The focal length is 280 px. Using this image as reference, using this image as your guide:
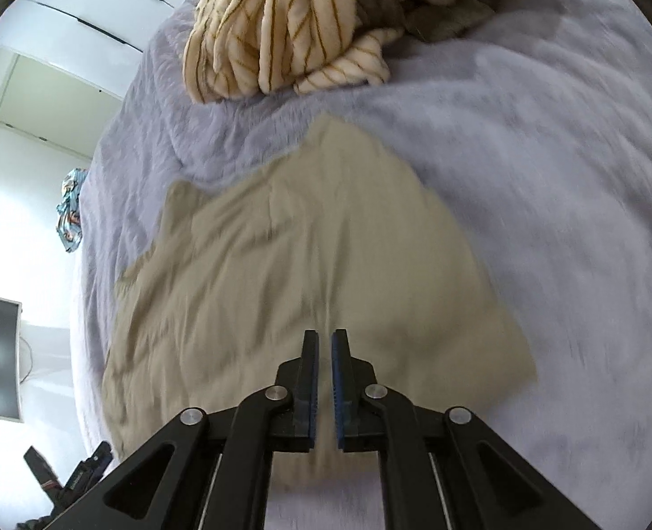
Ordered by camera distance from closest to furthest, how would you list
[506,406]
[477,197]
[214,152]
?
[506,406] < [477,197] < [214,152]

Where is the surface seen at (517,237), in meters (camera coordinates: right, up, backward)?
(0.123, 0.018, -0.145)

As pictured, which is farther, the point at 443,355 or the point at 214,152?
the point at 214,152

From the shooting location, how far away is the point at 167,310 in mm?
209

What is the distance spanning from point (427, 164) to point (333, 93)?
0.459ft

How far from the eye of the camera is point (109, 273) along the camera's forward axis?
1.632ft

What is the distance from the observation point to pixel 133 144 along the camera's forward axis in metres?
0.61

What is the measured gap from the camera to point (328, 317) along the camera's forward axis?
0.476ft

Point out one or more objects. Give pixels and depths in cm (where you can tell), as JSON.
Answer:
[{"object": "striped fleece", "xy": [284, 32]}, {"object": "tan garment", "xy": [307, 277], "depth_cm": 15.4}]

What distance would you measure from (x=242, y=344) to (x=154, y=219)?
379mm

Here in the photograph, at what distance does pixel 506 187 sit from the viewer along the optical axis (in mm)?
153

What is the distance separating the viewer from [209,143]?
38.0 cm

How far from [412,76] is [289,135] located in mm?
144

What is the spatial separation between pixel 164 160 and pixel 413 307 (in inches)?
21.53

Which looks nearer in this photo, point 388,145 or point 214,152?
point 388,145

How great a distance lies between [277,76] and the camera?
0.857 feet

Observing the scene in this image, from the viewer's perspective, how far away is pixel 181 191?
0.26 metres

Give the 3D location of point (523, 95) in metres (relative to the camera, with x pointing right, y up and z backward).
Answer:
(0.160, 0.138, -0.146)
